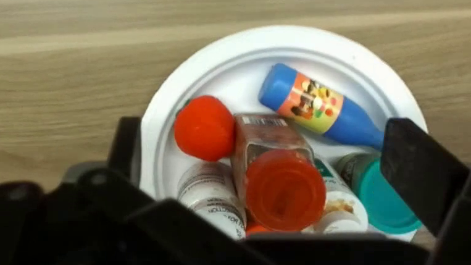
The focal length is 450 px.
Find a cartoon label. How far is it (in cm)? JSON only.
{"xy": [312, 104], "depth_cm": 30.7}
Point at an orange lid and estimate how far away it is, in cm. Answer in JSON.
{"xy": [284, 187], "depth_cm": 24.1}
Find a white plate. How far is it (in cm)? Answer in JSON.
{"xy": [224, 71], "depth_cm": 33.5}
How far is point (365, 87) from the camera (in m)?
0.326
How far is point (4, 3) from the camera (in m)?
0.339
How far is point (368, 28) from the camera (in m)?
0.332
